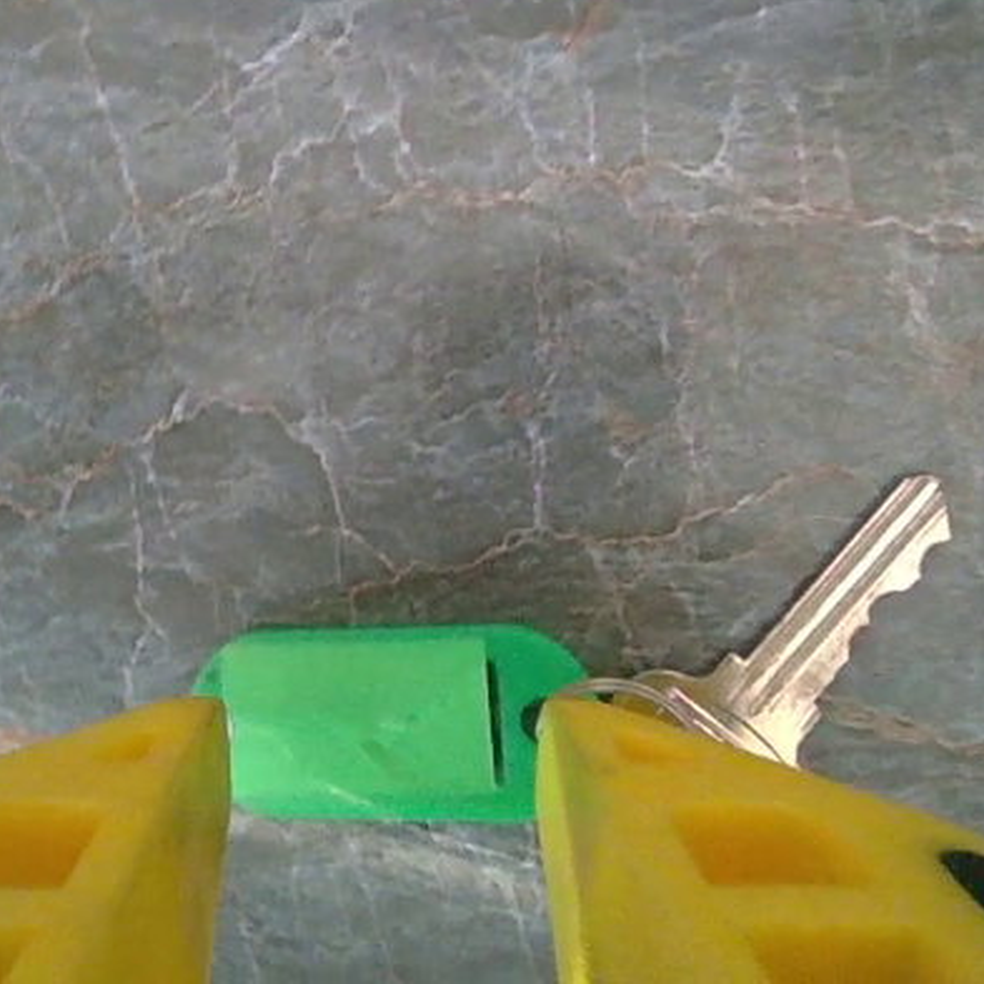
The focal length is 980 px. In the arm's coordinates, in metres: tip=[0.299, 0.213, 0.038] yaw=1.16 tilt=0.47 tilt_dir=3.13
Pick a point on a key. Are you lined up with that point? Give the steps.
Key: at (369, 724)
Where the gripper would land: (412, 691)
Gap right in the picture ≈ -0.005 m
Gap up in the picture ≈ -0.004 m
Picture right, in the arm's axes = (cos(yaw), sin(yaw)) = (cos(1.16), sin(1.16)) = (0.399, 0.917)
Picture up, in the arm's axes = (-sin(yaw), cos(yaw)) = (-0.917, 0.399)
Move = gap right × picture right + gap up × picture up = -0.005 × (0.399, 0.917) + (-0.004) × (-0.917, 0.399) = (0.002, -0.006) m
Target = tip + move = (0.299, 0.213) + (0.002, -0.006) = (0.301, 0.207) m
Distance to move = √(0.002² + (-0.006)²) = 0.006 m
Lined up (within 0.02 m)? 0.006 < 0.02, so yes
